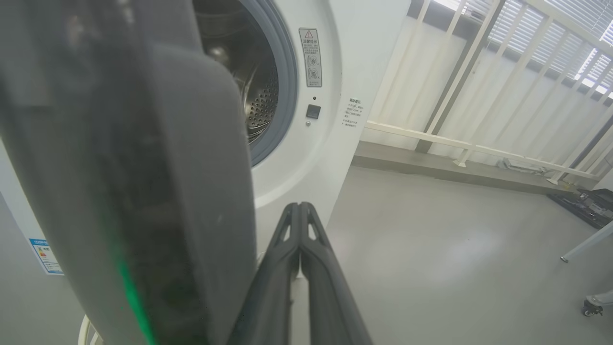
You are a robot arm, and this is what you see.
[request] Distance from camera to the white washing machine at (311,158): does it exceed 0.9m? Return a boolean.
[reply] false
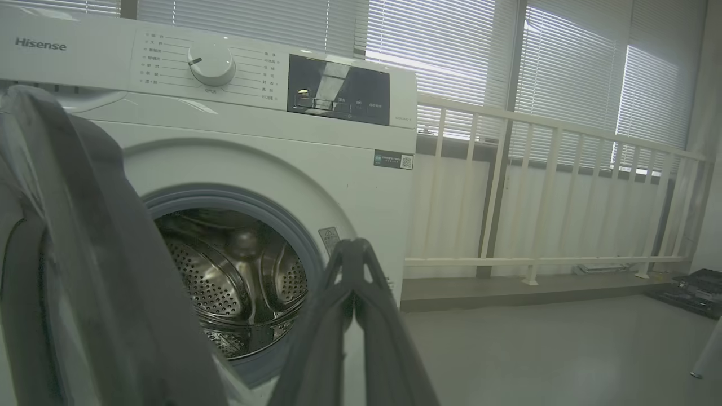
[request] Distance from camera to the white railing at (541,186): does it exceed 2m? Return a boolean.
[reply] false
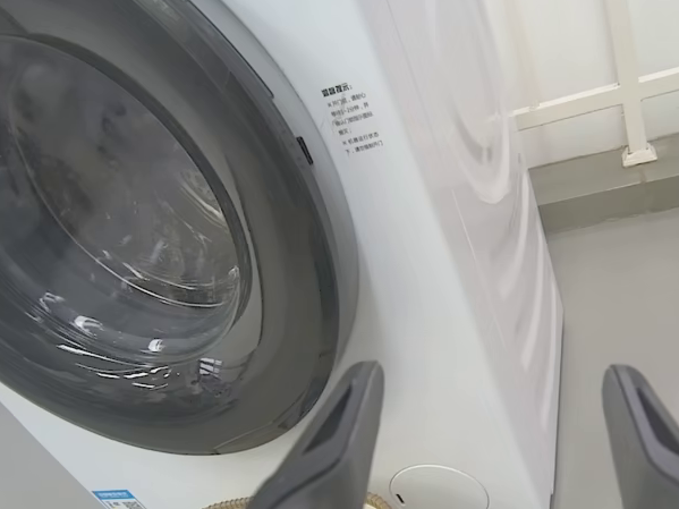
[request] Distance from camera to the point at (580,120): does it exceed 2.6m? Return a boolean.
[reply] false
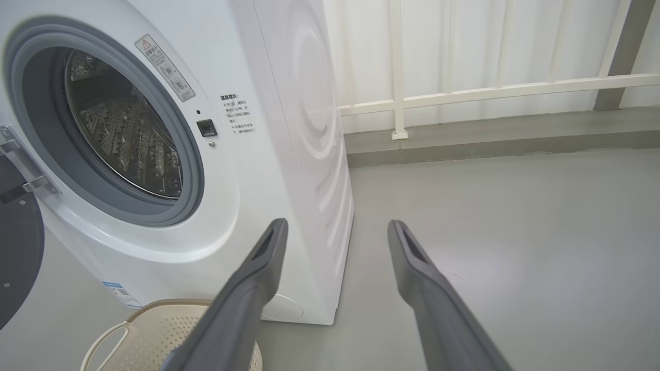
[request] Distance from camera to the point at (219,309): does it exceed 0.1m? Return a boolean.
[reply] false
